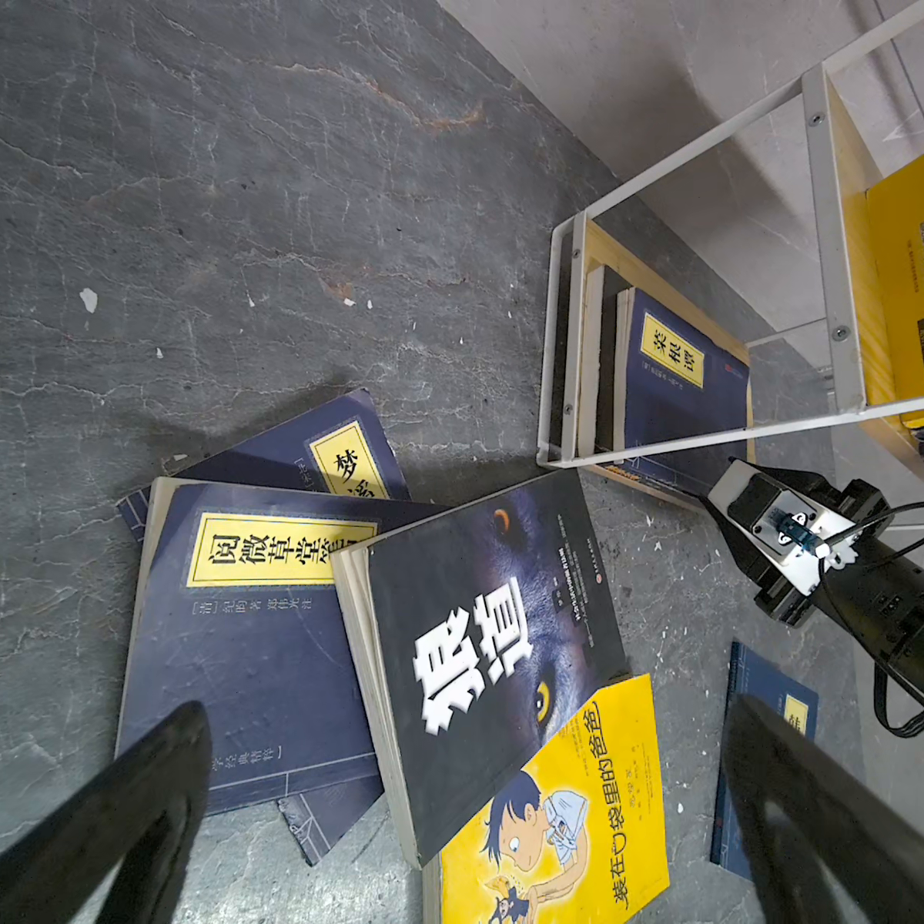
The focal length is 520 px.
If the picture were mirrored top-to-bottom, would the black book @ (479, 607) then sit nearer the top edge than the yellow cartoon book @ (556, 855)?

no

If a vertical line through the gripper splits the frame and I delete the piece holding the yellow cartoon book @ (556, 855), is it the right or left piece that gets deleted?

right

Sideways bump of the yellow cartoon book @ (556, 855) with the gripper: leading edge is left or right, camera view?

right

